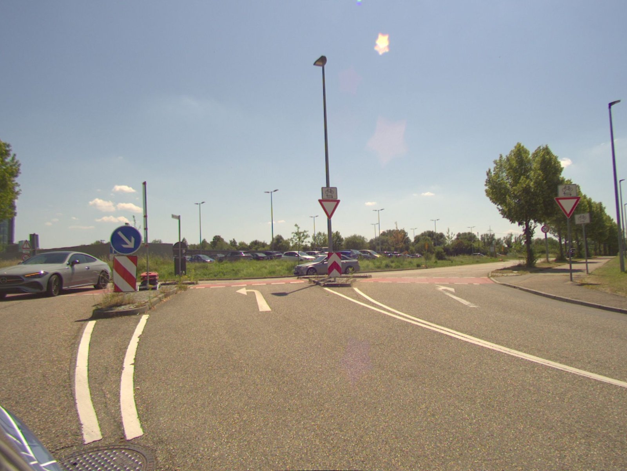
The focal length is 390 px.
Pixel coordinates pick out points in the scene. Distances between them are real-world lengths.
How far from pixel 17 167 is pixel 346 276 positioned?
999 inches

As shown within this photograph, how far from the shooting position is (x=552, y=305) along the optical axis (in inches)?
411

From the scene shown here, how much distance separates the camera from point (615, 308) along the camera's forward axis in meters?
9.65

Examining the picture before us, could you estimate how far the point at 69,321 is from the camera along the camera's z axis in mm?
8726

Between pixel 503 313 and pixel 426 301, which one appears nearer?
pixel 503 313

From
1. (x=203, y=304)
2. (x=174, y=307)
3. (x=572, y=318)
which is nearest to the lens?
(x=572, y=318)

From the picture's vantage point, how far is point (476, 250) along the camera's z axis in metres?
66.2

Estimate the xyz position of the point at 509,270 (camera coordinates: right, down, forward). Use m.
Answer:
(39.96, 6.91, 78.30)

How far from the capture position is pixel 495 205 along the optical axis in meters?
23.7

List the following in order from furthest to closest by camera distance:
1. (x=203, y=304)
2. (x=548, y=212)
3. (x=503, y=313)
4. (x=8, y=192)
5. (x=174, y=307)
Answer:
1. (x=8, y=192)
2. (x=548, y=212)
3. (x=203, y=304)
4. (x=174, y=307)
5. (x=503, y=313)

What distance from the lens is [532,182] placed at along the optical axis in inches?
886

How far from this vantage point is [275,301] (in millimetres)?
11301

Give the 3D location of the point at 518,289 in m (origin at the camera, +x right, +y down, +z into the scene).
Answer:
(8.82, 2.23, 16.51)

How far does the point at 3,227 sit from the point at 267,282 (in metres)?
17.5

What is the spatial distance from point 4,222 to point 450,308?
27.7m

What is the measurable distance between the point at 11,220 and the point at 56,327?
22904 millimetres

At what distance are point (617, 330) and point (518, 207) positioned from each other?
1793cm

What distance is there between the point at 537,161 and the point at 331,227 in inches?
665

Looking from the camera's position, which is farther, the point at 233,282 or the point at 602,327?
the point at 233,282

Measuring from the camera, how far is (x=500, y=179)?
79.3 ft

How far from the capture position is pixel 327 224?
14.2 meters

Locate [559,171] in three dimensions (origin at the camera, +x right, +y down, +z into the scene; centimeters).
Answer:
(1488, -377, 2316)

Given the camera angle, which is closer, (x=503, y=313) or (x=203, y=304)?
(x=503, y=313)
